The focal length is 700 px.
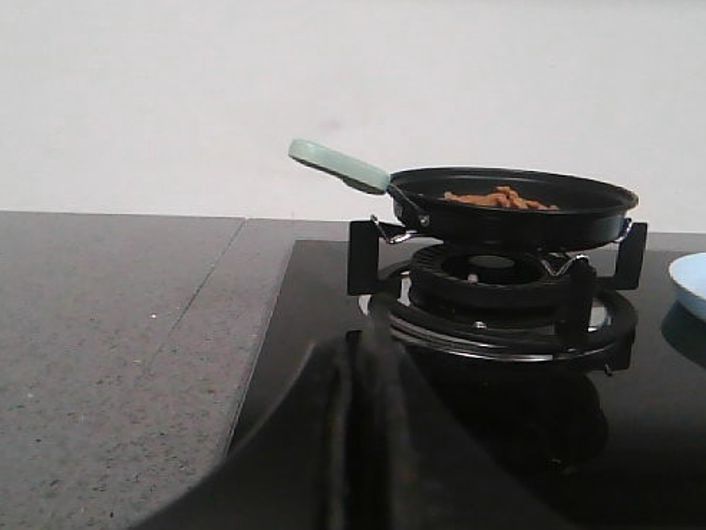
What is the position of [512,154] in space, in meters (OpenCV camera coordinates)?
(0.167, -0.115, 0.728)

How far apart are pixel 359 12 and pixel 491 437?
1.604 feet

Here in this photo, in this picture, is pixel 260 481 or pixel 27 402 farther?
pixel 27 402

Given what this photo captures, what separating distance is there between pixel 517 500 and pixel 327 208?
0.684 meters

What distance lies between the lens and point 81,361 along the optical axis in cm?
40.9

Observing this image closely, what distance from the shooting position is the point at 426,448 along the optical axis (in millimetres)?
83

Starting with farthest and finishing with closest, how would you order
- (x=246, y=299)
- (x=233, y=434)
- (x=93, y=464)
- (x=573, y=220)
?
1. (x=246, y=299)
2. (x=573, y=220)
3. (x=233, y=434)
4. (x=93, y=464)

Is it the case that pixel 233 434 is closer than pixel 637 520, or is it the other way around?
pixel 637 520

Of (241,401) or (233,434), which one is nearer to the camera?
(233,434)

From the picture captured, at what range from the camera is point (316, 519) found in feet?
0.219

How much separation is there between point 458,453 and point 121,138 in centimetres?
70.8

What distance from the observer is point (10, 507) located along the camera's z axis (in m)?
0.282

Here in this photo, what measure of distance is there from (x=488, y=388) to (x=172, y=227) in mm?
431

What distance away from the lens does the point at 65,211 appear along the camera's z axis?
2.469 ft

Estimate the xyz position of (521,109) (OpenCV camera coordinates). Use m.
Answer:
(0.173, -0.159, 0.714)

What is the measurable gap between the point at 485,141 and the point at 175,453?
1.660 ft

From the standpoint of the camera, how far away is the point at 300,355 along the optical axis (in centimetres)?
41.2

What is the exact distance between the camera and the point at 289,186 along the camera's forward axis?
74.3 centimetres

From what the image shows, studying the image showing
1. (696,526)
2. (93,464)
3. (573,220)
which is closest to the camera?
(696,526)

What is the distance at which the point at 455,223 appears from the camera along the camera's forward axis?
40.9 centimetres

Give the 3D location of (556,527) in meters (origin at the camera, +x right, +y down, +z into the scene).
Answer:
(0.019, 0.024, 0.067)

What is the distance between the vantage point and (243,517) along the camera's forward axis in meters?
0.067

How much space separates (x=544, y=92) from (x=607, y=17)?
92mm
